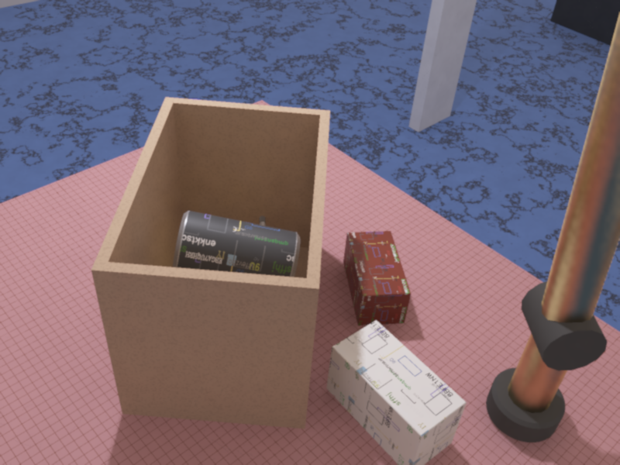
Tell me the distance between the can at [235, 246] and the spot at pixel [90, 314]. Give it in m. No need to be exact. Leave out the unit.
0.27

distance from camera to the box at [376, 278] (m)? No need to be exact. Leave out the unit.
0.83

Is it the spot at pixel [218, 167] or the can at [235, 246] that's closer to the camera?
can at [235, 246]

